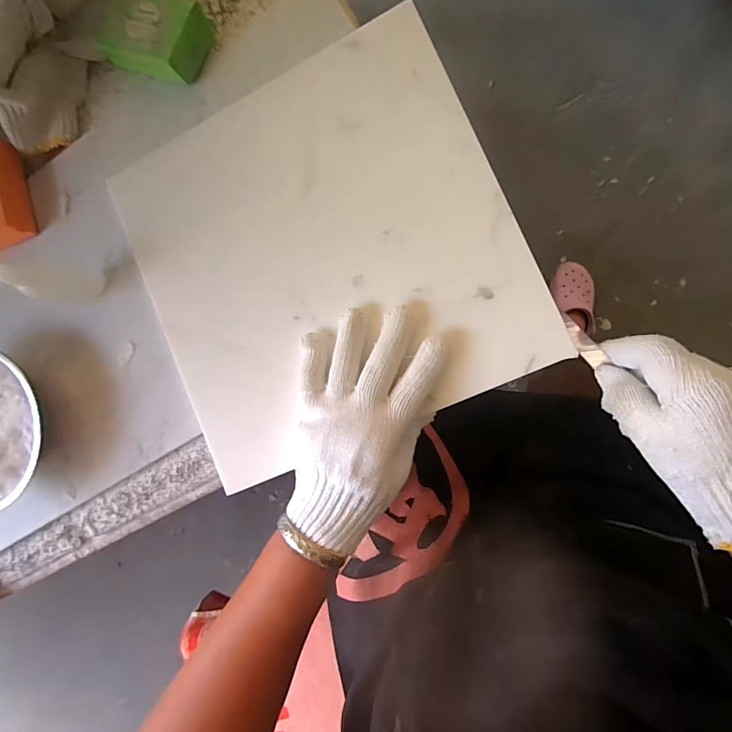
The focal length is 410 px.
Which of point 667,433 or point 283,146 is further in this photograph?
point 283,146

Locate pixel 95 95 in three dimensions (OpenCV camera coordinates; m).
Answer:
(-0.262, -0.265, 0.396)

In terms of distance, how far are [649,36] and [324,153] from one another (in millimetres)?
1252

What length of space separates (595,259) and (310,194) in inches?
39.03

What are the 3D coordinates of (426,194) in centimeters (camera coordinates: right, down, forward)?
(4.8, -13.6, 31.5)

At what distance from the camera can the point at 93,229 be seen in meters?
0.386

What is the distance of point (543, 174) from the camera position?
3.518 feet

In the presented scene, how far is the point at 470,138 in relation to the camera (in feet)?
0.996

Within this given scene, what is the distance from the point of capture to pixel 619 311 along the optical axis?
3.465 feet

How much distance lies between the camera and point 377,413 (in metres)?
0.295

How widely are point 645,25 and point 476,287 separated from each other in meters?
1.272

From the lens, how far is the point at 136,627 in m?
1.776

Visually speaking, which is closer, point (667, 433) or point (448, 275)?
point (667, 433)

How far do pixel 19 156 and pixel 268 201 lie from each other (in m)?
0.270

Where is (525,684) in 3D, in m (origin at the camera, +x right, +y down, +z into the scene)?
(0.101, 0.198, 0.265)

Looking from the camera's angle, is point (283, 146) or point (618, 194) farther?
point (618, 194)

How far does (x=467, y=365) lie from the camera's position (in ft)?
1.030

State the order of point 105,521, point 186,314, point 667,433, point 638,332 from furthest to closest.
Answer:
point 638,332 → point 105,521 → point 186,314 → point 667,433

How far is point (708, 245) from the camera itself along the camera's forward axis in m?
1.014

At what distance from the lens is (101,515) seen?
41.4cm

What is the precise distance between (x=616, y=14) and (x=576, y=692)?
1.461 m

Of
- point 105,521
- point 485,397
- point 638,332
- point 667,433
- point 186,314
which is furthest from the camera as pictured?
point 638,332

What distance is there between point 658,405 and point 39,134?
0.566 metres
